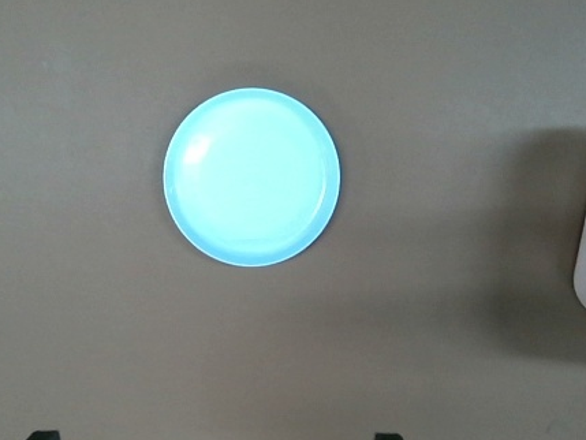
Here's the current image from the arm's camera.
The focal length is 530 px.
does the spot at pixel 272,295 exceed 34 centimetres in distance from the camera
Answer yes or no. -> Yes
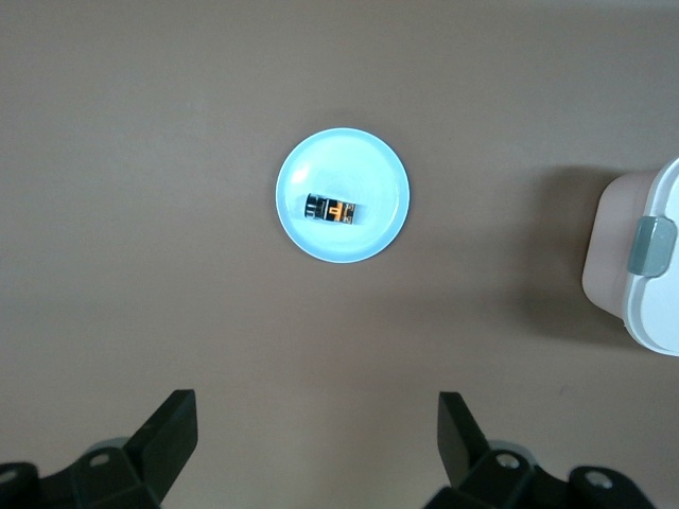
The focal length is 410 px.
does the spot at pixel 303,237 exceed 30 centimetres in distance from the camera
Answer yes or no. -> Yes
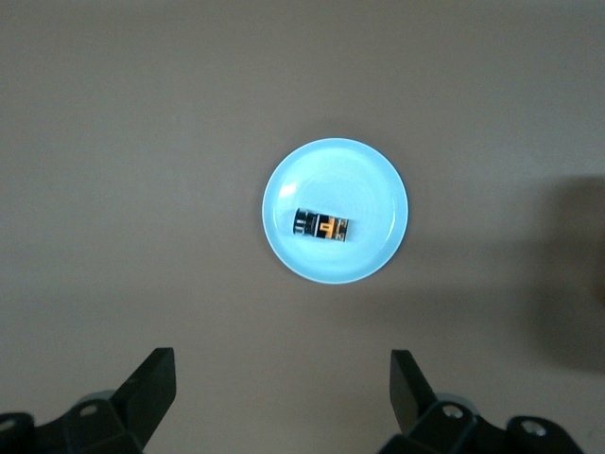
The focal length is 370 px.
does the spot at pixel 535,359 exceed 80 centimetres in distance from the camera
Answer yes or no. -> No
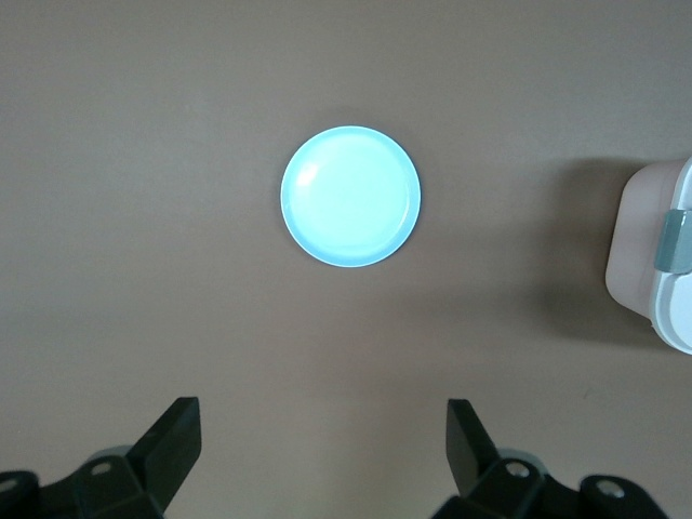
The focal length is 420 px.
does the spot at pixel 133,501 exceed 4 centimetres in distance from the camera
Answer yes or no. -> Yes
